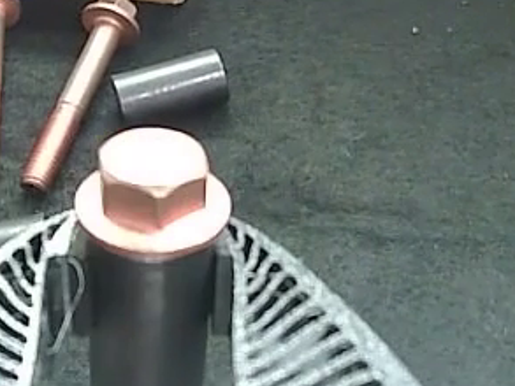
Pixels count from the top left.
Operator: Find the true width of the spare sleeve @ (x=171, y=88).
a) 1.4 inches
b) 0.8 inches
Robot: b
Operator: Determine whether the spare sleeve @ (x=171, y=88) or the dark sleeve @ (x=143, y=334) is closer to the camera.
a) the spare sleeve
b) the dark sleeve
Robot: b
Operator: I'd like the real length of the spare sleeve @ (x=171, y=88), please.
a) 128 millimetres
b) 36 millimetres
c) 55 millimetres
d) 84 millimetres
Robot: b
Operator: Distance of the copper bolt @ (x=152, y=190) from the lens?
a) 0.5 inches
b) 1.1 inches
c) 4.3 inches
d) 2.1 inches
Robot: c
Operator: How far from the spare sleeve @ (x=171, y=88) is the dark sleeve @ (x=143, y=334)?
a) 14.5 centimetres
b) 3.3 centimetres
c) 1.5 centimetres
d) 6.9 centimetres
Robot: a
